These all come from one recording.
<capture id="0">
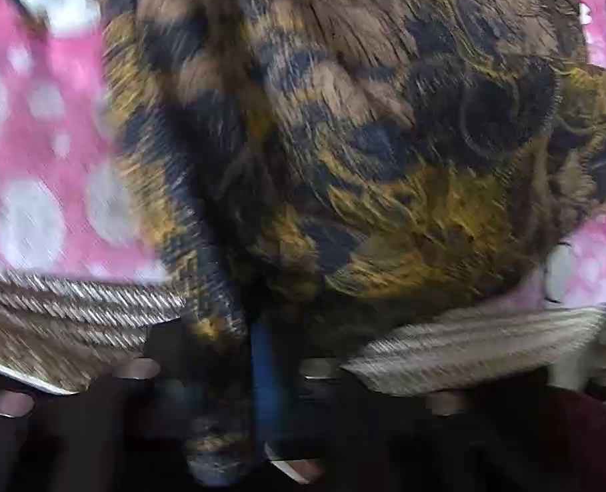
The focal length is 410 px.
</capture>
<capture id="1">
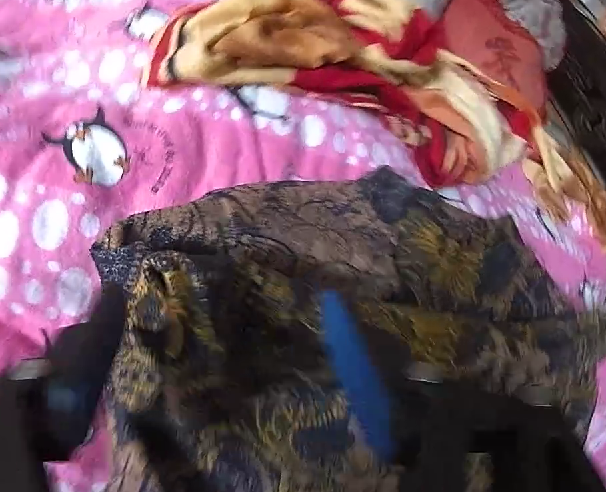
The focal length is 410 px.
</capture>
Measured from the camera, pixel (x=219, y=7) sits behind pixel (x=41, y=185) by 0.085 m.
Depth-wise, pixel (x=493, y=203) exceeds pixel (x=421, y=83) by 0.055 m.
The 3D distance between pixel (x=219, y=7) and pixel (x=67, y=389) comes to 0.280 m.
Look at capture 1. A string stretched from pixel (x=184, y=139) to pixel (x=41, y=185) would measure 0.088 m.
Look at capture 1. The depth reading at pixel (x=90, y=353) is 0.080 m.
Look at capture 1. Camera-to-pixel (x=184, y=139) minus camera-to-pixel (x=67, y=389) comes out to 0.159 m.
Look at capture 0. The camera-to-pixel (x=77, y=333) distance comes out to 0.108 m.
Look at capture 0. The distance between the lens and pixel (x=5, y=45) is 0.082 m.
